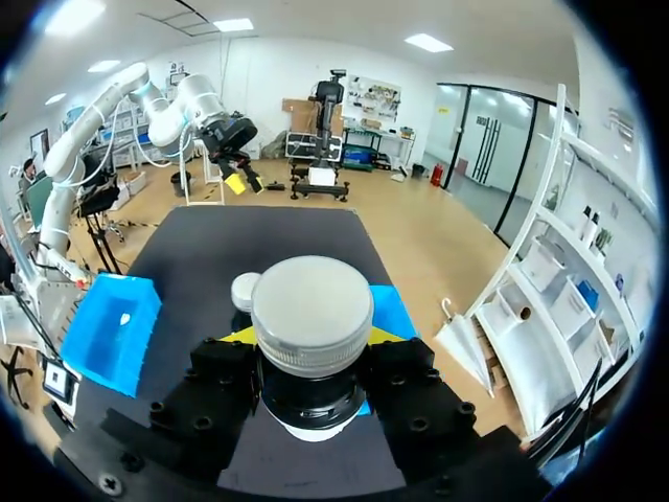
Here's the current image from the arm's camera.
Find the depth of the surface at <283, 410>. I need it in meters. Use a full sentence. In this image, the depth of the surface at <283, 410> is roughly 0.081 meters.
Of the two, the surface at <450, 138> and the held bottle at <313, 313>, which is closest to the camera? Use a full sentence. Out of the surface at <450, 138> and the held bottle at <313, 313>, closest to the camera is the held bottle at <313, 313>.
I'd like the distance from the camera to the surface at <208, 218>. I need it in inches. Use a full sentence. Looking through the camera, the surface at <208, 218> is about 25.8 inches away.
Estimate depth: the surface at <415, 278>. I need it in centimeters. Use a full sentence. Measured from the camera, the surface at <415, 278> is 172.2 centimeters away.
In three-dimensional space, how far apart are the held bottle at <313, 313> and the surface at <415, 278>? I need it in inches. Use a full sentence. The 3D distance between the held bottle at <313, 313> and the surface at <415, 278> comes to 72.7 inches.
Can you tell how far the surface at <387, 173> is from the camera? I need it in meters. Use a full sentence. From where the picture was taken, the surface at <387, 173> is about 3.975 meters away.
